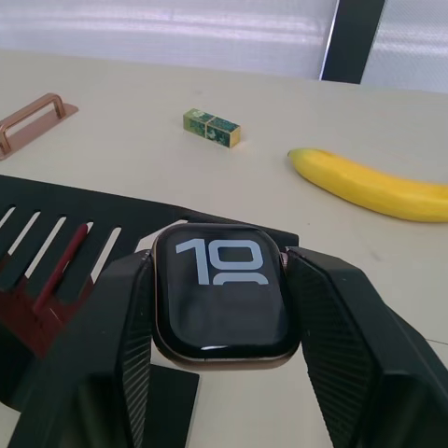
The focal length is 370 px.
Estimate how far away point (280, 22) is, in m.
0.645
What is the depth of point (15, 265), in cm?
12.6
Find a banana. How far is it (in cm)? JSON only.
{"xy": [385, 193], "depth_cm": 33.5}
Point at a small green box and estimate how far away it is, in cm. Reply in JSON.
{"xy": [208, 126], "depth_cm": 43.9}
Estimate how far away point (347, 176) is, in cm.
34.8
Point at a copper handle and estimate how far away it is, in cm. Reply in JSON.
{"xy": [43, 102], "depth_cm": 47.1}
